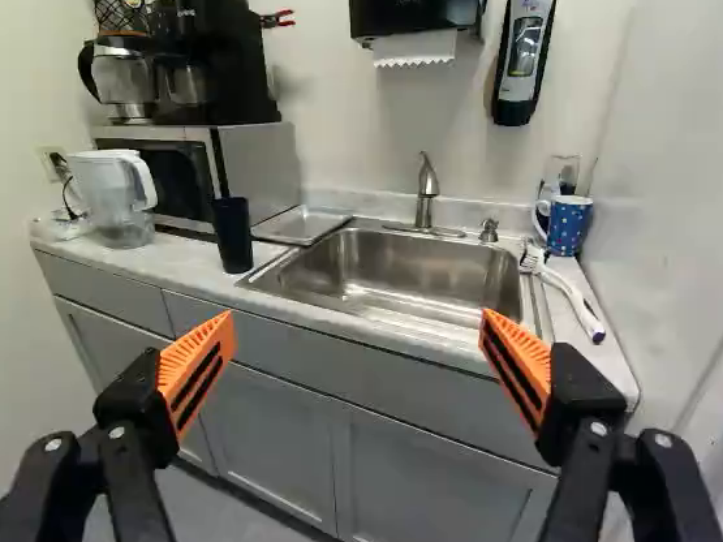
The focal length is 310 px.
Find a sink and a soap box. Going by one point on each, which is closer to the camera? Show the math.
Sink: at (395, 276), depth: about 94.8 cm
Soap box: at (525, 54), depth: about 71.3 cm
Comparison: 71.3 < 94.8
Closer: soap box
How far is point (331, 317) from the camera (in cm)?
57.0
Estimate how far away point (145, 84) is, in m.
0.92
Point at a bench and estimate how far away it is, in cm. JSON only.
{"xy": [180, 265], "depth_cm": 77.2}
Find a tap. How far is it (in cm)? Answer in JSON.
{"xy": [427, 184], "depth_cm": 92.6}
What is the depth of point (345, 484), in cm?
74.5
